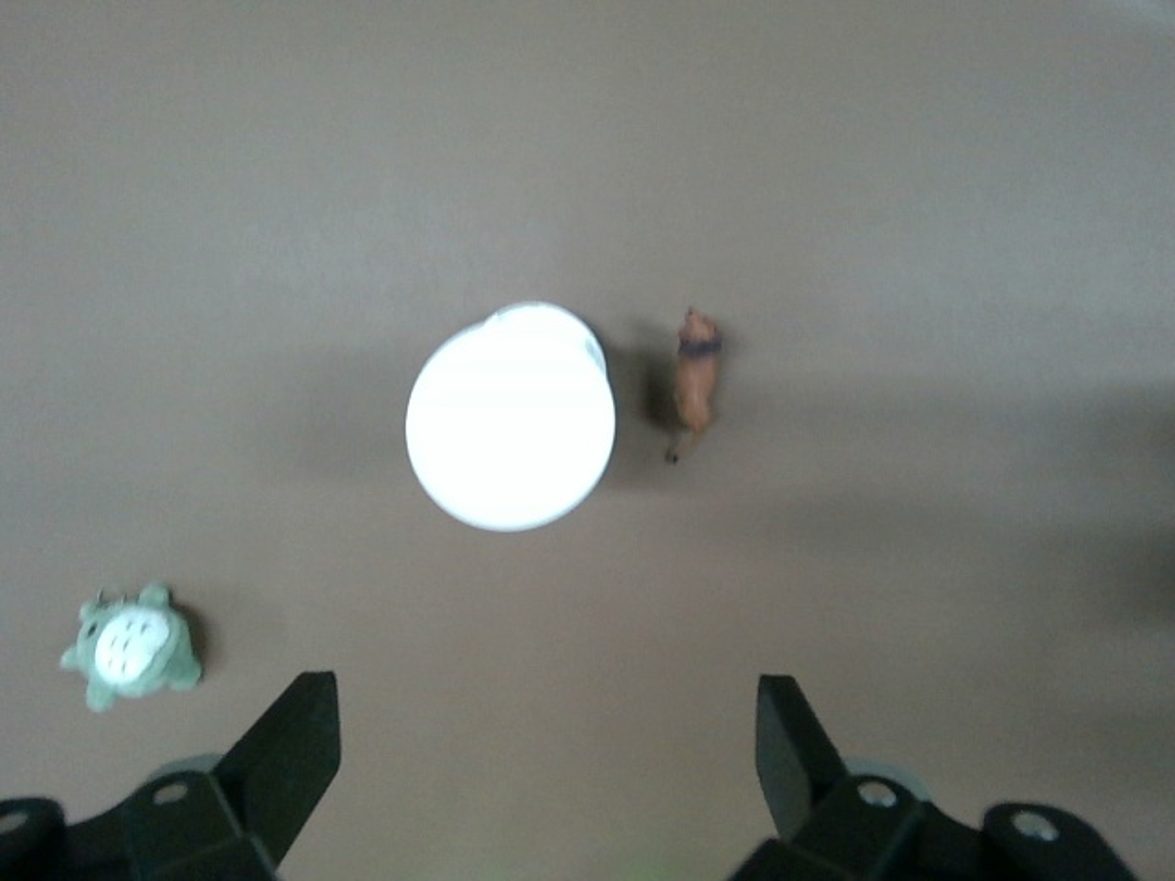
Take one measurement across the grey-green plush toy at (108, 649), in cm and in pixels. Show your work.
True span: about 12.5 cm
Edges: (60, 662), (188, 630)
Apparent span = sqrt((188 - 60)^2 + (662 - 630)^2) = 132 px
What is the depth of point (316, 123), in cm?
57.9
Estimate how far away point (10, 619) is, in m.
0.660
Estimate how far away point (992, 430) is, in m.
0.608
